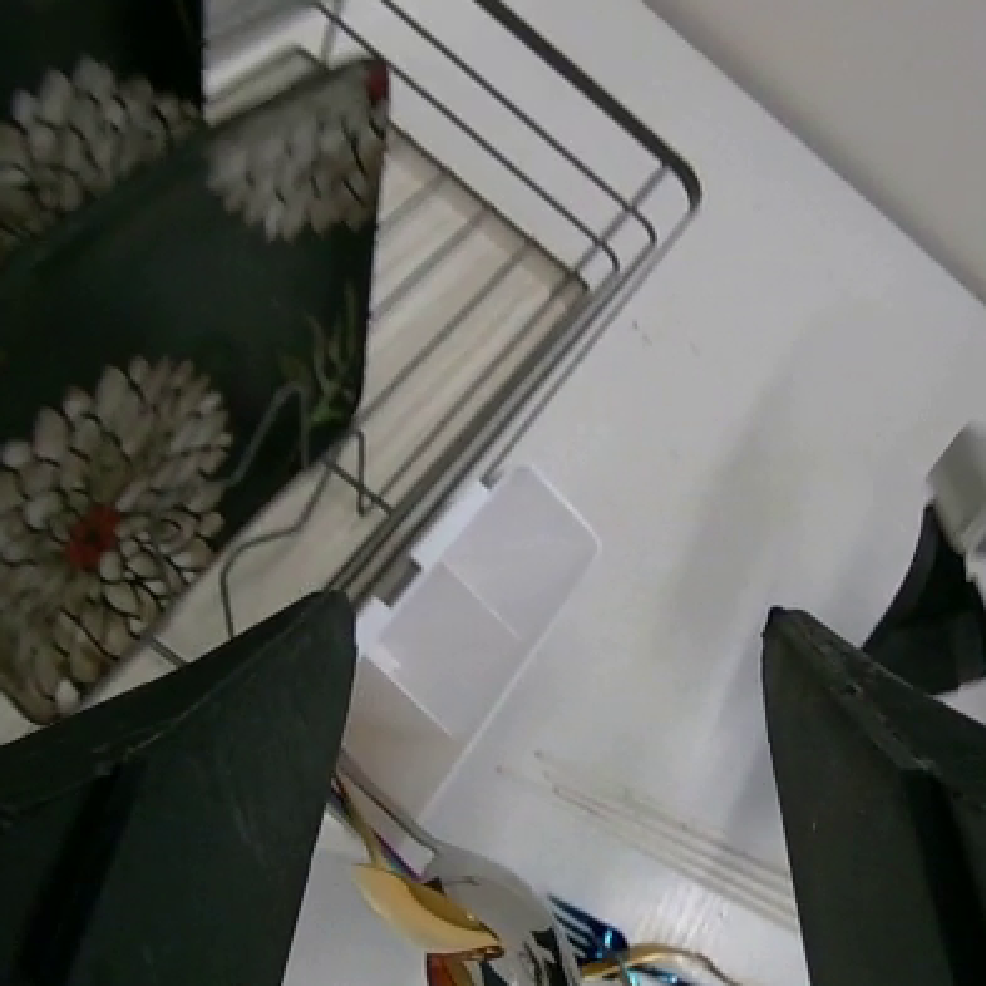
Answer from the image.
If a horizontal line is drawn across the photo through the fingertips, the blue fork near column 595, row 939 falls below it.
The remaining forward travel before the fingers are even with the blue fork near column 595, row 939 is 55 millimeters.
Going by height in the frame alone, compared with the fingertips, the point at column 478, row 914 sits lower.
